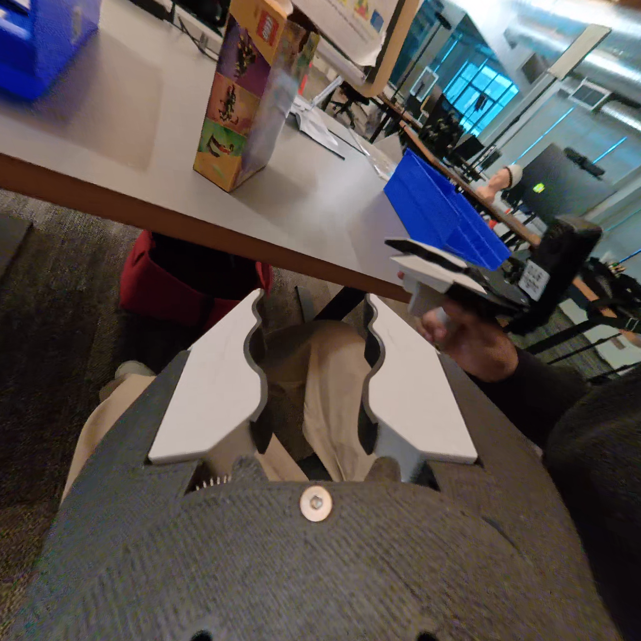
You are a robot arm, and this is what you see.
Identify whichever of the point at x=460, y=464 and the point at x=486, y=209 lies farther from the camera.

The point at x=486, y=209.

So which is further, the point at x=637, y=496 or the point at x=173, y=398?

The point at x=637, y=496.

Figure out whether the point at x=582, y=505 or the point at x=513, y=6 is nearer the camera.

The point at x=582, y=505.

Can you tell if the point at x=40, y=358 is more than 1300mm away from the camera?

No.

